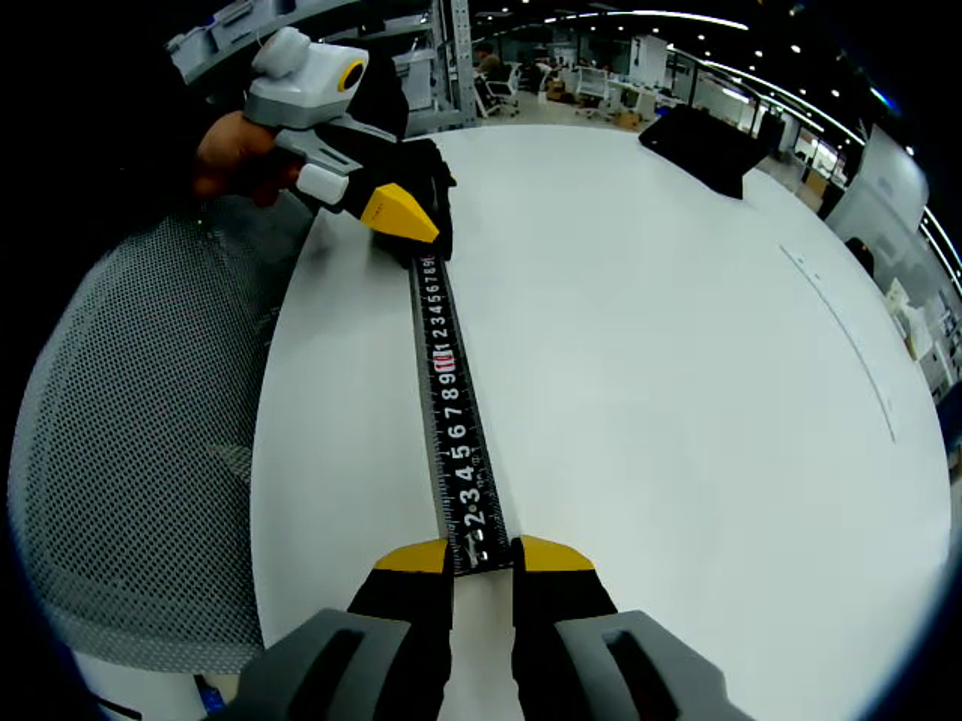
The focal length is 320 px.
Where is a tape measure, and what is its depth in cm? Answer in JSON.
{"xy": [462, 476], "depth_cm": 12.4}
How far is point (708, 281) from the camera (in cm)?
19.1
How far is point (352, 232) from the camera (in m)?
0.247
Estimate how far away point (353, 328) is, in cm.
18.6
